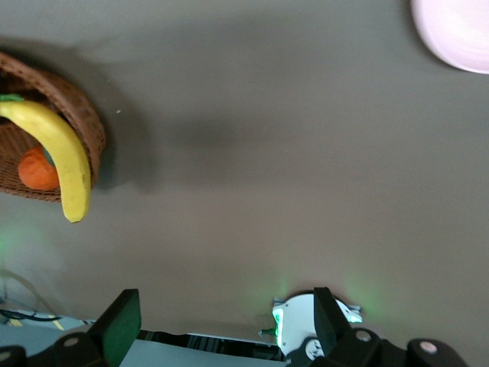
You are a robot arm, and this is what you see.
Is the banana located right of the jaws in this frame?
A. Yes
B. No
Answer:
B
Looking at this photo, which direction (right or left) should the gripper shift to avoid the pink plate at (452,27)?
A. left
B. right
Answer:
A
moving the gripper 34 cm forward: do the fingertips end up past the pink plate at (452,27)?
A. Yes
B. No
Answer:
A
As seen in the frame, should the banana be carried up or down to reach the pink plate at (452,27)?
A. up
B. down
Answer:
A
